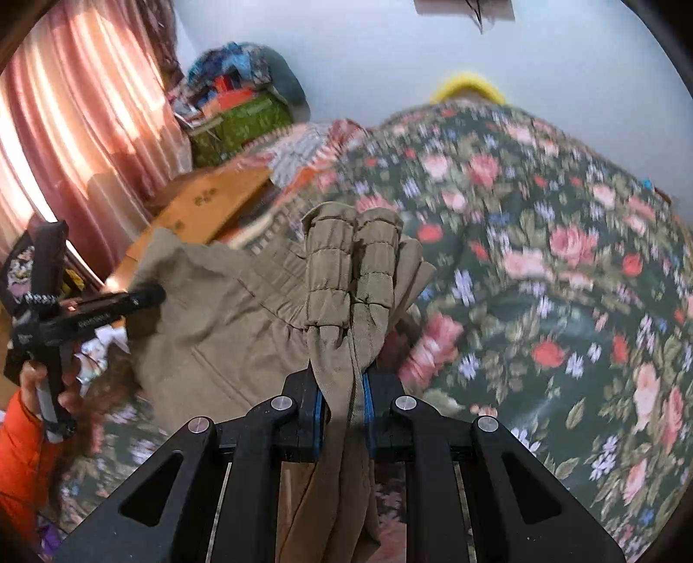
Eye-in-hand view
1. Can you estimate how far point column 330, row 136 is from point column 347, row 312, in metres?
I get 0.762 metres.
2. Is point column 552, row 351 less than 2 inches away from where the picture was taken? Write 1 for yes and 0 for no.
0
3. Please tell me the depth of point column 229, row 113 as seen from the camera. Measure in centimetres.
Depth: 102.6 centimetres.
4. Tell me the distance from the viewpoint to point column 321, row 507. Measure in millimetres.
Looks like 76 millimetres.
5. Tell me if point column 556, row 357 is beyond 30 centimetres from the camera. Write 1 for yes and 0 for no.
0
